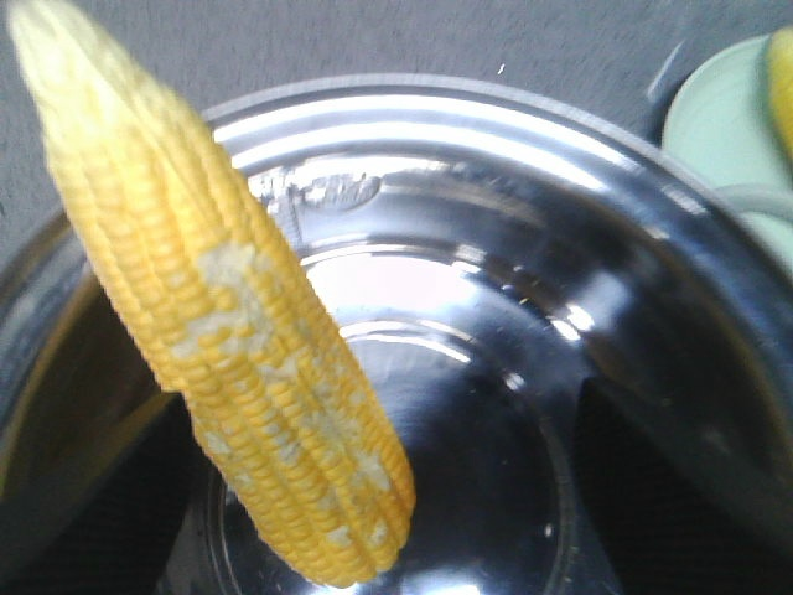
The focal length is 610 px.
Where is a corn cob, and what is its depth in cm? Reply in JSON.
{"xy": [202, 278], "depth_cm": 12.3}
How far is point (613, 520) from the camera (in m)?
0.105
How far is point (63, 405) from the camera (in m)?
0.172
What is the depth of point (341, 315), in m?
0.251
